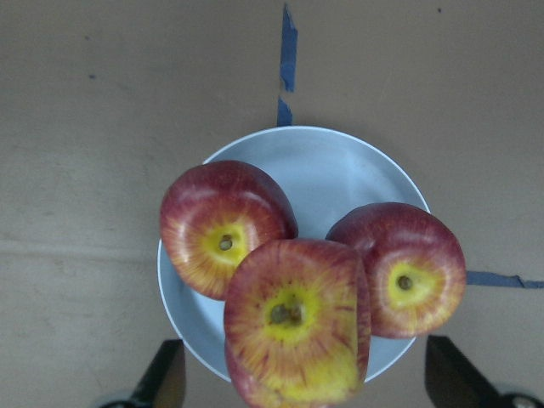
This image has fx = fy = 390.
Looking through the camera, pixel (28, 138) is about 10.4 inches away.
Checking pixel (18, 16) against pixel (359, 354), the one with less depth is pixel (359, 354).
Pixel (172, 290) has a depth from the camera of 10.4 inches.
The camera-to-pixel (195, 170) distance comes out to 8.3 inches.
